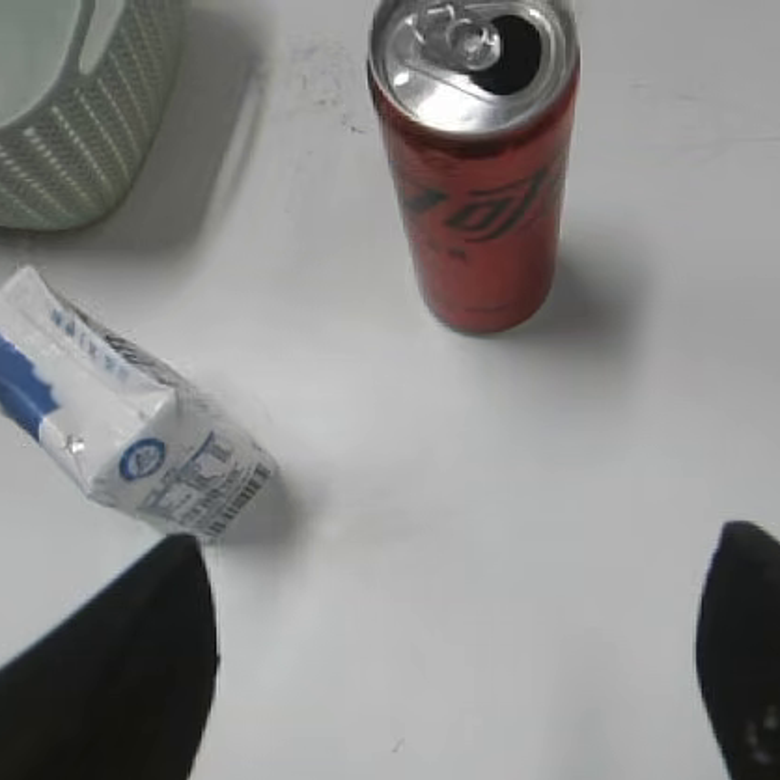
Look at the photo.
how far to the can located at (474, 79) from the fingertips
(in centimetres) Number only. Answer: 15.6
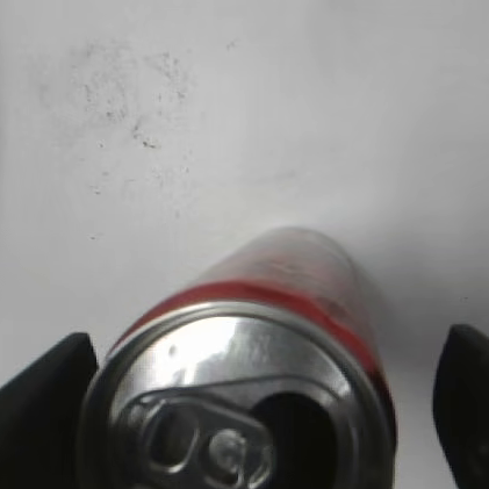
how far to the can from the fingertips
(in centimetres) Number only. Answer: 2.7
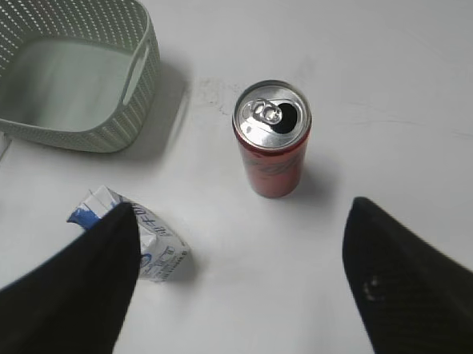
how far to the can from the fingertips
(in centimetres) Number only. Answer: 15.6
